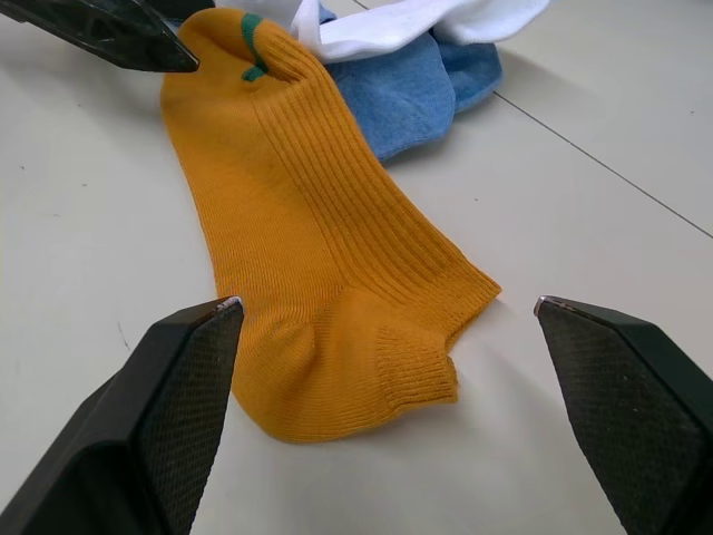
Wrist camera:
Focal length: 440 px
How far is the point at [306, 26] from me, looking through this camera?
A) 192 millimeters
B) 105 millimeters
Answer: A
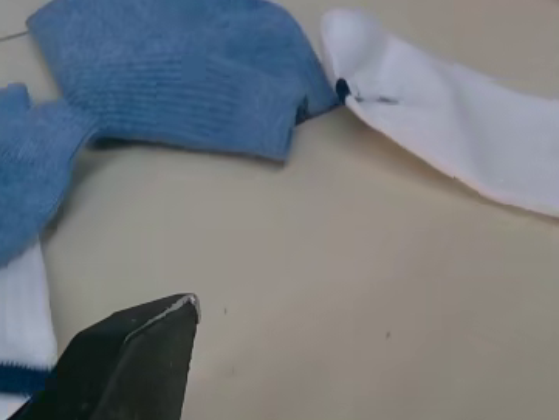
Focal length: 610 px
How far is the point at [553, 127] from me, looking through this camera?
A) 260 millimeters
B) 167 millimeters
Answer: A
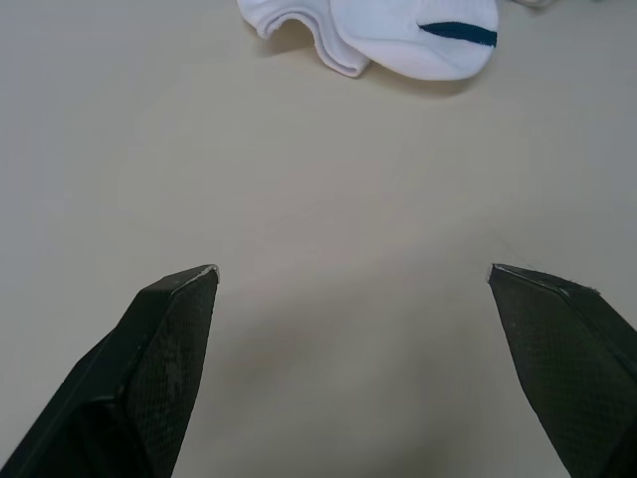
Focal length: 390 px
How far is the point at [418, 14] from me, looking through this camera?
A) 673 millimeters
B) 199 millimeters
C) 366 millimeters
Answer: B
